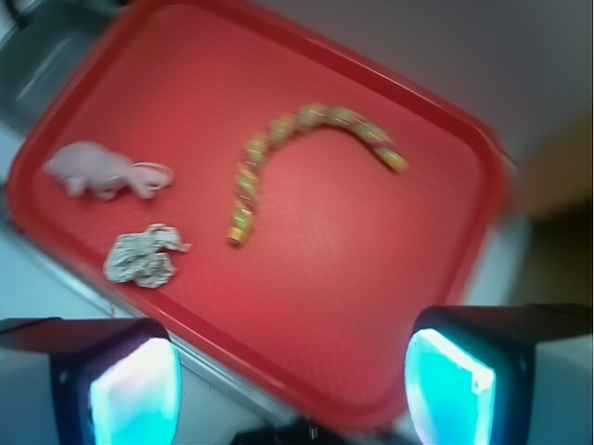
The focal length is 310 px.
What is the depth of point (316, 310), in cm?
28.2
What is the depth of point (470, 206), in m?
0.305
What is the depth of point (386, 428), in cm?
25.8
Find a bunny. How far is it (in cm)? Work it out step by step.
Pixel: (83, 166)
Edge pixels: (100, 198), (114, 152)
Apparent span = √((114 − 100)² + (198 − 152)²) = 48 px
Actual span ≈ 4.6 cm
Distance from the camera = focal length × actual span ÷ apparent span = 310 × 4.6 ÷ 48 = 29.7 cm
